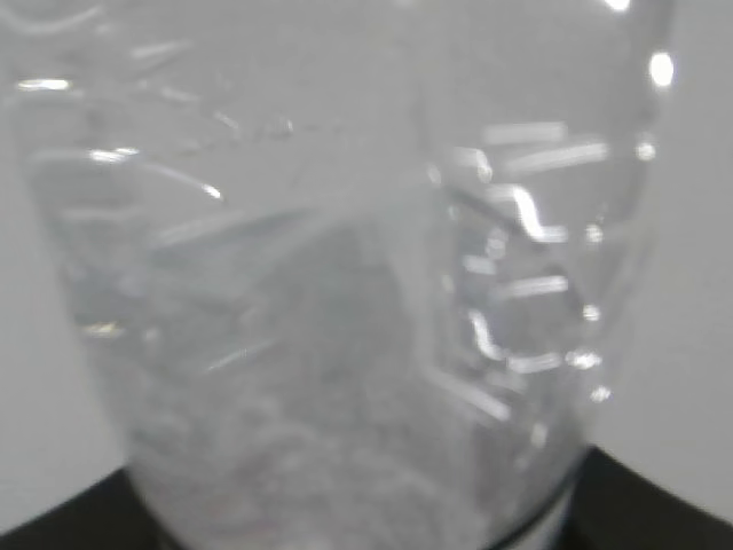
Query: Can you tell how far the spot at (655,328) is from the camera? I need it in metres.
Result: 0.240 m
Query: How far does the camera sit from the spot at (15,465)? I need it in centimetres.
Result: 32.4 cm
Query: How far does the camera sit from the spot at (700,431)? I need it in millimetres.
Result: 224 mm
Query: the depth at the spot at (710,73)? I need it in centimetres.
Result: 25.7 cm
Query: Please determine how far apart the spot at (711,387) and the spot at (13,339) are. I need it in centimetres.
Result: 36.8 cm
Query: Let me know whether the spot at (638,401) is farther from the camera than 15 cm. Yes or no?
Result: yes
